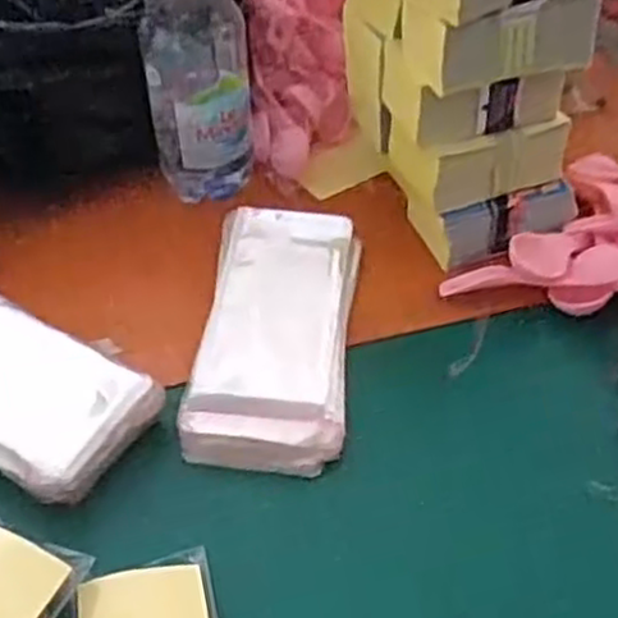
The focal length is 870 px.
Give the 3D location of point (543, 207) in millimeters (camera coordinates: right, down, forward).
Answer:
(151, -64, 587)

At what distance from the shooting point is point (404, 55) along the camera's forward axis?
549 mm

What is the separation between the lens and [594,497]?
46.4 cm

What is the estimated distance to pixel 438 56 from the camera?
0.502 m

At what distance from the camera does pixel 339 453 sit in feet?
1.531

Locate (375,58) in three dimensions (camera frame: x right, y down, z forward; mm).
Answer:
(42, -159, 582)

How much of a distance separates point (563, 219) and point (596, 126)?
0.537ft

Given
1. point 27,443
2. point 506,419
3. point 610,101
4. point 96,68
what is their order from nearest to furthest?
point 27,443
point 506,419
point 96,68
point 610,101

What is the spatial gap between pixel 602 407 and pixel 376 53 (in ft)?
0.861

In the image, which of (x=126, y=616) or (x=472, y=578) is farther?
(x=472, y=578)

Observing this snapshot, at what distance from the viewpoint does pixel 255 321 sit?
1.682 feet

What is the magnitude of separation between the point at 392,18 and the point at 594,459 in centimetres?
28.7

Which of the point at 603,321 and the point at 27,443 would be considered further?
the point at 603,321

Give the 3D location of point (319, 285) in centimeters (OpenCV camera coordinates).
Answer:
(0.6, -1.3, 53.4)

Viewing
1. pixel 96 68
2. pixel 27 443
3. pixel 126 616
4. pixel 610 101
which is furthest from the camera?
pixel 610 101

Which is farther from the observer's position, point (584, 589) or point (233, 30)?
point (233, 30)

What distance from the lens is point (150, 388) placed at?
1.506ft

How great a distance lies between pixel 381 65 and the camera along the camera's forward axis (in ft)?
1.886

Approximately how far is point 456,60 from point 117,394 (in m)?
0.260

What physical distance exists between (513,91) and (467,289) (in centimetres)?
11.9

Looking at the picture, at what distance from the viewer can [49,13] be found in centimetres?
59.5

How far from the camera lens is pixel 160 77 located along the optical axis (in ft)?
1.826

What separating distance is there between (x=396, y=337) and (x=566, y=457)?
12.6 cm
